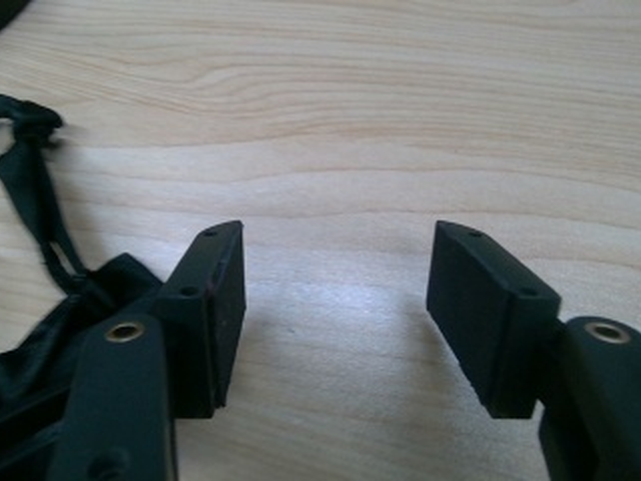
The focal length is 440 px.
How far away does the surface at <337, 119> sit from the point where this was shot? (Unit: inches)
5.9 in

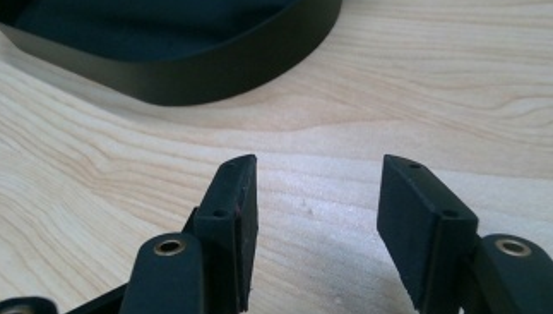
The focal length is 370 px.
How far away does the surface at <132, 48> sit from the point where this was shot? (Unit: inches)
9.6 in

